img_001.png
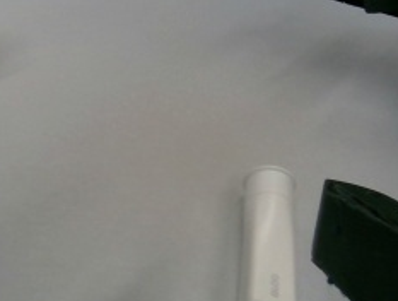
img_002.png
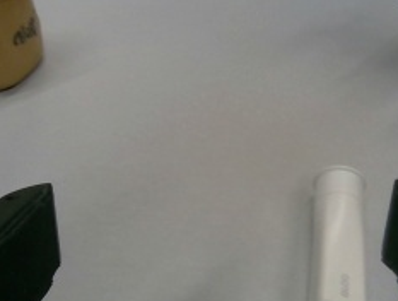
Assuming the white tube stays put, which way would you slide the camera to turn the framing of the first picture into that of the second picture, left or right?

left

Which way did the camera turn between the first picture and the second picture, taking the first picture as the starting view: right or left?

left

